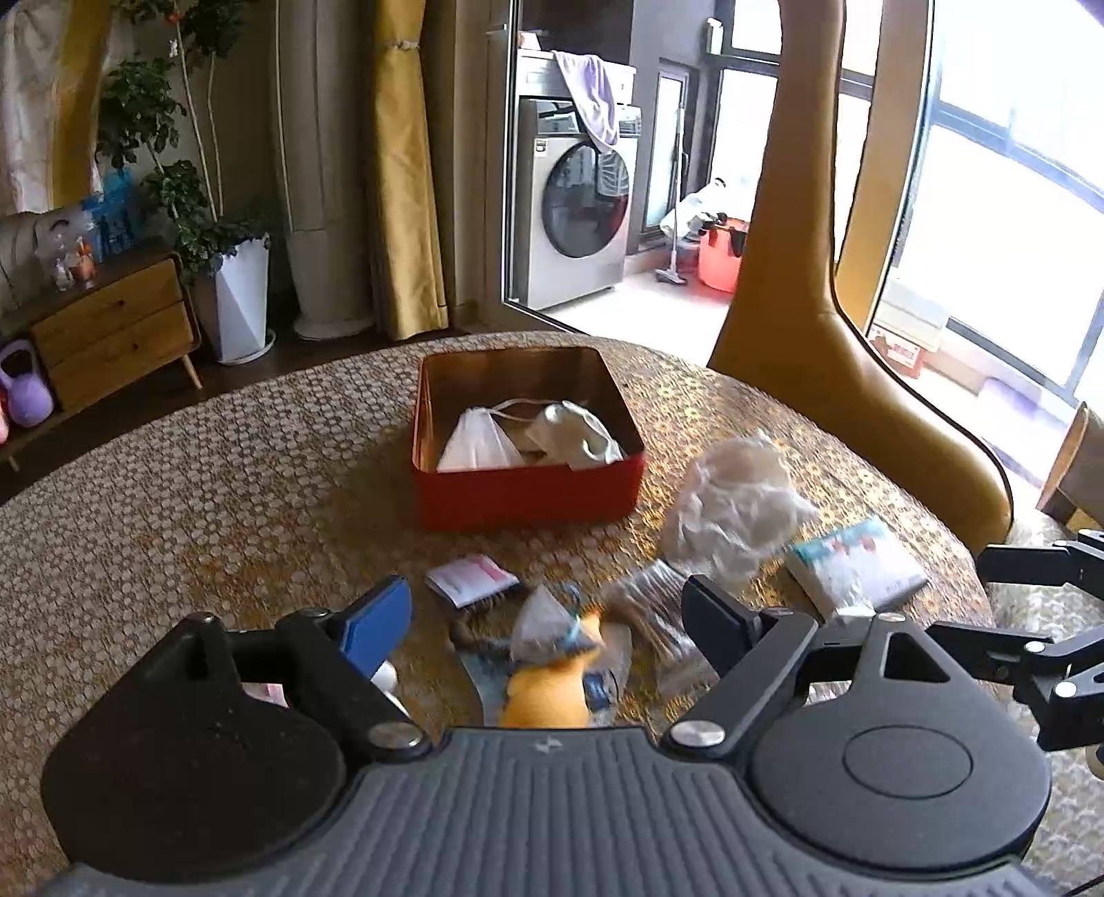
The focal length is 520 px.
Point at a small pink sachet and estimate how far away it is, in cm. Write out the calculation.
Location: (470, 577)
Endpoints: (437, 592), (501, 567)
Span in pixels = √((501 - 437)² + (592 - 567)²) = 69 px
Real span ≈ 4.8 cm
Distance = focal length × real span / span in pixels = 520 × 4.8 / 69 = 36.2 cm
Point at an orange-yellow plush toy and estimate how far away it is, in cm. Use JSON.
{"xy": [548, 680], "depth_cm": 27.4}
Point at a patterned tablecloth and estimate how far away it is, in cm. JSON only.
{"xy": [207, 469], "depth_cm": 43.9}
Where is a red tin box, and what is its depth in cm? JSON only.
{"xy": [528, 488], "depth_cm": 38.0}
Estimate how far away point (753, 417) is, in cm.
54.7
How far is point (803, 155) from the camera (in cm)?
61.7
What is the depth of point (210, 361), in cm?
148.6
